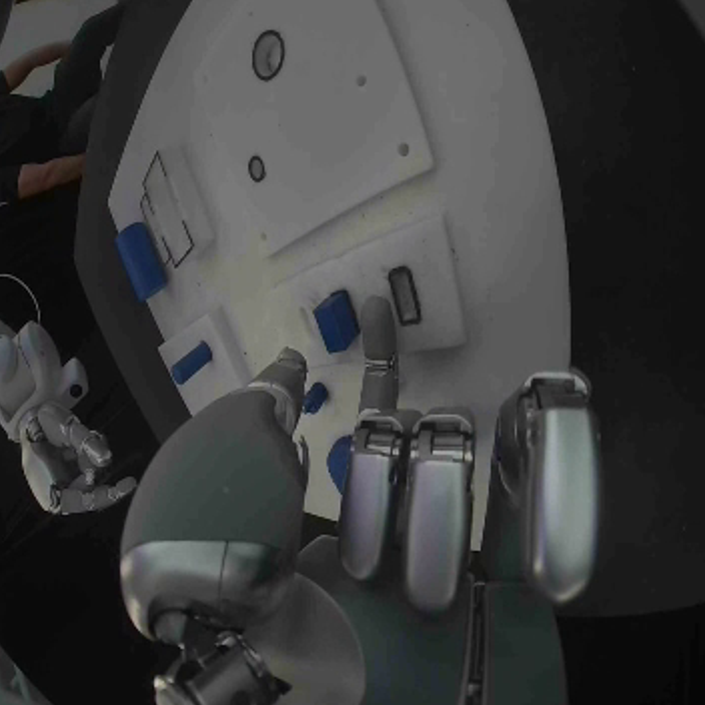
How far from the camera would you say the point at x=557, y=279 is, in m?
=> 0.10 meters
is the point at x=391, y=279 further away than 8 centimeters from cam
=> yes
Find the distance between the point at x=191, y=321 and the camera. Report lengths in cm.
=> 25 centimeters
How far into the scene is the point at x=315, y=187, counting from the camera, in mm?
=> 129 millimeters
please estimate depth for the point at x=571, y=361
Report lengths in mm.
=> 115 millimeters
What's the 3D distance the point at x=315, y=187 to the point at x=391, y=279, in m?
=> 0.05 meters
